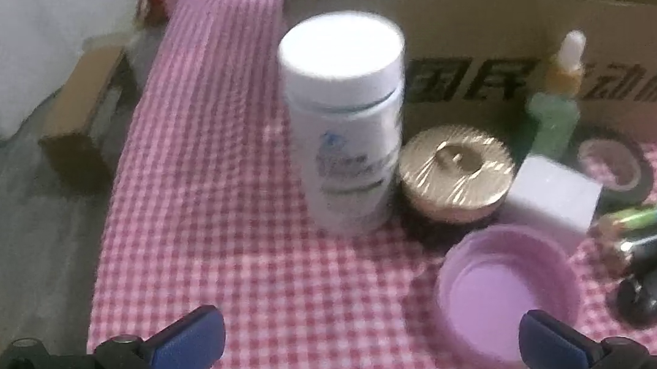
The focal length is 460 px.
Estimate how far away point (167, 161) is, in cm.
27.4
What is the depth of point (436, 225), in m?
0.218
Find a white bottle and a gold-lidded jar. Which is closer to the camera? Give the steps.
White bottle: at (343, 126), depth ≈ 17.7 cm
Gold-lidded jar: at (454, 181), depth ≈ 21.0 cm
Compare the depths: 17.7 < 21.0
Answer: white bottle
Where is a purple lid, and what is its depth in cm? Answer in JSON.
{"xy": [506, 297], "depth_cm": 21.3}
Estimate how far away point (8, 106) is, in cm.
88.6
